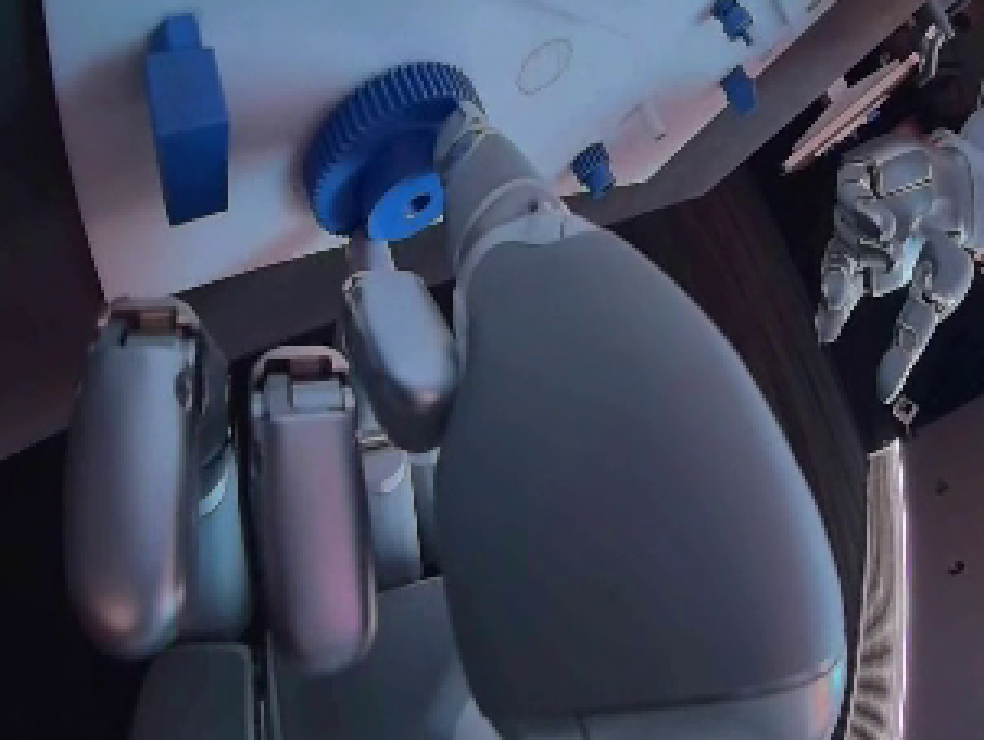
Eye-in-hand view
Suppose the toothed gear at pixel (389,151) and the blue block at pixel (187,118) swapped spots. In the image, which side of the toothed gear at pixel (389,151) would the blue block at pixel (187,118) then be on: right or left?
right
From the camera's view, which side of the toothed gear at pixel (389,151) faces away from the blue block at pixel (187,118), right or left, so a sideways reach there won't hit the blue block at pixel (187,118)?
right
